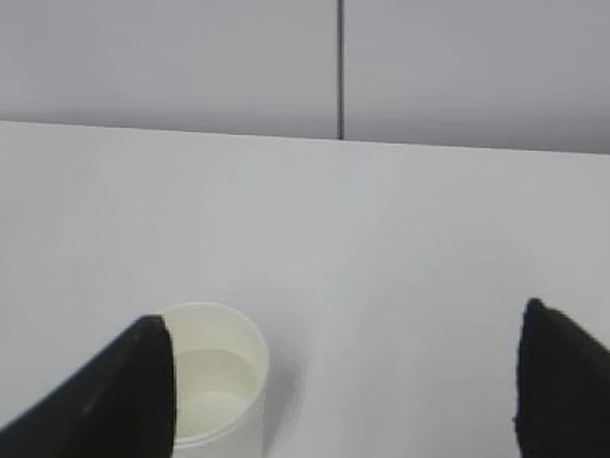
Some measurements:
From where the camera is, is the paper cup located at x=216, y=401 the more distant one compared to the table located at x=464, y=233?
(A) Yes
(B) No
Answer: (B)
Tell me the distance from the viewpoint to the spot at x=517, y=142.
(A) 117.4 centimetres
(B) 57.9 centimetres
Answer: (B)
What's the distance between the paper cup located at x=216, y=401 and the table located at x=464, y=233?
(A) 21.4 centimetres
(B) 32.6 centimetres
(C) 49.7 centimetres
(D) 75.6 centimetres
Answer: (A)
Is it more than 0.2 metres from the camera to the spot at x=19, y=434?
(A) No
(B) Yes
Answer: (A)
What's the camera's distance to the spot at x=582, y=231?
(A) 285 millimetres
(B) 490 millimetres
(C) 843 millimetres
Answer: (B)
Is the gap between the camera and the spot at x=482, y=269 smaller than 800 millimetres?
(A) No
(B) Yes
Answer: (B)
